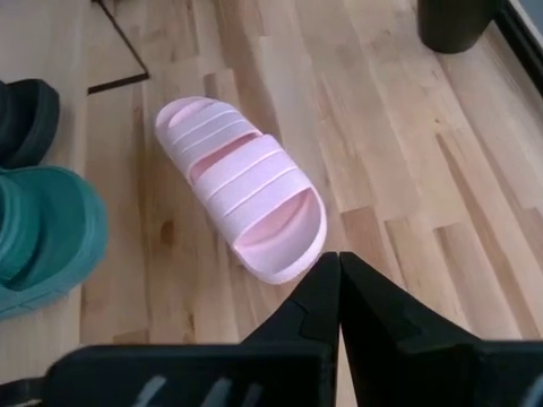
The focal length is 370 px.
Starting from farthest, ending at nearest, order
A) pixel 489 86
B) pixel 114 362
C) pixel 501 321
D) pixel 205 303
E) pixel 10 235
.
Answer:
1. pixel 489 86
2. pixel 205 303
3. pixel 501 321
4. pixel 10 235
5. pixel 114 362

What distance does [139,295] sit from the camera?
1.375 ft

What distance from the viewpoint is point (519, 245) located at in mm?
360

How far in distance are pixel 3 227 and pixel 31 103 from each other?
10.7cm

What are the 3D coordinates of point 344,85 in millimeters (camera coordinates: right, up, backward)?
(99, 159, -488)

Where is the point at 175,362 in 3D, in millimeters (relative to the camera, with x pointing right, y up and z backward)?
(-9, -15, -36)

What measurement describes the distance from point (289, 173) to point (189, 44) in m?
0.341

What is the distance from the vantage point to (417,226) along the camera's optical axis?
39.0cm

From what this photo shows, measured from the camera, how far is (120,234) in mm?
456

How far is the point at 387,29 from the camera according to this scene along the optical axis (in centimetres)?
51.6

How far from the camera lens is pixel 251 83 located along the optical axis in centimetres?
51.9

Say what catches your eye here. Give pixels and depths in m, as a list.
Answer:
- pink slide (244, 192): 0.342 m

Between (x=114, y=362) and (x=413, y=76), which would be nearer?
(x=114, y=362)

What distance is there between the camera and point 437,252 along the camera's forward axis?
1.229 ft

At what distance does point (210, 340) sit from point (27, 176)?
0.222 metres

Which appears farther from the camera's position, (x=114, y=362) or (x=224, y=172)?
(x=224, y=172)

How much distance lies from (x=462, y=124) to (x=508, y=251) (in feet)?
0.537

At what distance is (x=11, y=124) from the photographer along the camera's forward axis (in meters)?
0.280
